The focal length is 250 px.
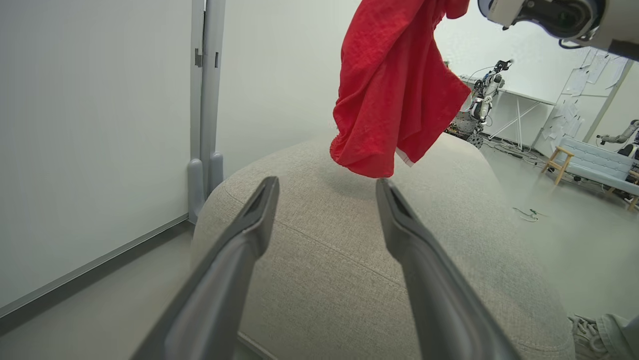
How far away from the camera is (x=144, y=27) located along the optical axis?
0.417m

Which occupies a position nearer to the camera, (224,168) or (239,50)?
(239,50)

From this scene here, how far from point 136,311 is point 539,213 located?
2243mm

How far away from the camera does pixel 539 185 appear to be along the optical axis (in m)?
2.166

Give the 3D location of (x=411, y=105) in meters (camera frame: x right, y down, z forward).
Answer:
(0.134, -0.097, 0.358)

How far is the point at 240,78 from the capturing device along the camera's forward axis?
66.7cm

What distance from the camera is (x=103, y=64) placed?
15.04 inches

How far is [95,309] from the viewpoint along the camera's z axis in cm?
46.1

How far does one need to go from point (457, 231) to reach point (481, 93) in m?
2.712

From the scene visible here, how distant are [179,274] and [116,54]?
0.483 m

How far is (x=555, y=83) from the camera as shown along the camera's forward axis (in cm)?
281.6

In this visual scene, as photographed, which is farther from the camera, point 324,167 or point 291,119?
point 291,119

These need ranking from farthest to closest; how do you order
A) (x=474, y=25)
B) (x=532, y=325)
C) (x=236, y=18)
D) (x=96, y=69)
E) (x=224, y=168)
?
(x=474, y=25)
(x=224, y=168)
(x=236, y=18)
(x=96, y=69)
(x=532, y=325)

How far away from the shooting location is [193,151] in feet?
2.026

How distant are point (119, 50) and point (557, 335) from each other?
2.405ft

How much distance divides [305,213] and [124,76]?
404mm

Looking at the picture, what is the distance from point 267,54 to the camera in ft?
2.374

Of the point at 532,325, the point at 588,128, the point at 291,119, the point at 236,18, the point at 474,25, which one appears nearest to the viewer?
the point at 532,325

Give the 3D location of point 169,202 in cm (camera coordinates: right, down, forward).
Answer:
(-38.0, 7.9, 60.5)

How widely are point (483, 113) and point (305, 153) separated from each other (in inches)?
106.35

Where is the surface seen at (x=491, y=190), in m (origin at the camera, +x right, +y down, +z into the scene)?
(0.383, 0.044, 0.539)

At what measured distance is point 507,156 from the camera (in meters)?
2.889

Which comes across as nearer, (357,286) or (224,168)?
(357,286)
